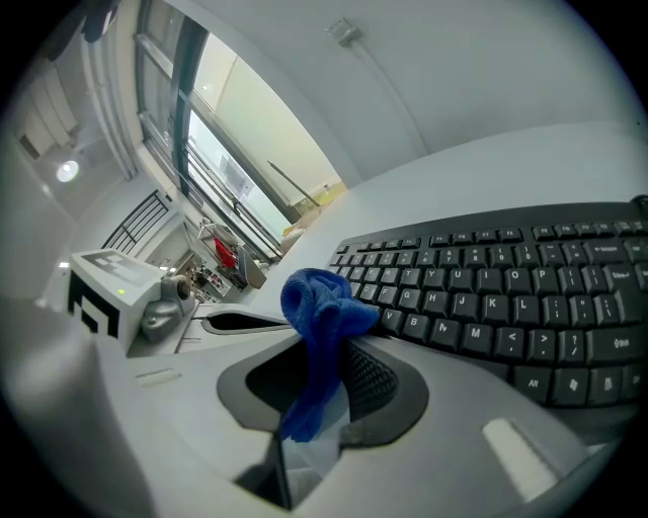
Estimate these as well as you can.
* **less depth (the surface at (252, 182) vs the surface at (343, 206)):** the surface at (343, 206)
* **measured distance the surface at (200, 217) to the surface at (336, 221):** 3.94 m
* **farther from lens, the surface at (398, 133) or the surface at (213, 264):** the surface at (213, 264)
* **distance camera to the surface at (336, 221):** 0.39 m
